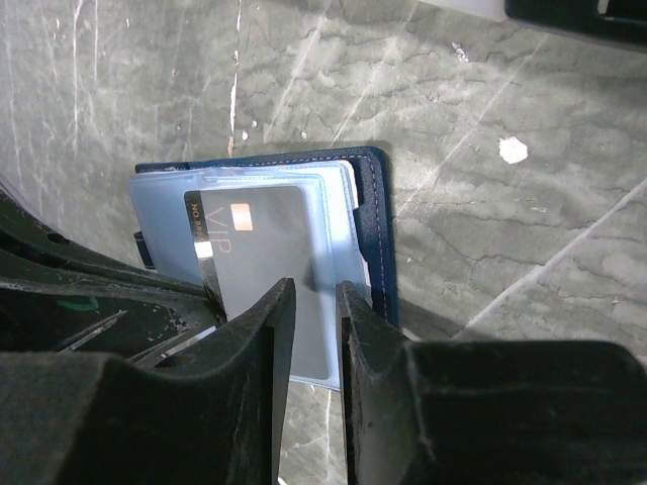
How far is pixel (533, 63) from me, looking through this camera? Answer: ~0.10 m.
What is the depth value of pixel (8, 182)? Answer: ~0.50 m.
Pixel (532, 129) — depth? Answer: ~0.10 m.
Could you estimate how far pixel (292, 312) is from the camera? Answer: ~0.14 m.
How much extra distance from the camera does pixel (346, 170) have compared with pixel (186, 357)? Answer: ~0.05 m.
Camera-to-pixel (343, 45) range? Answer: ~0.13 m.
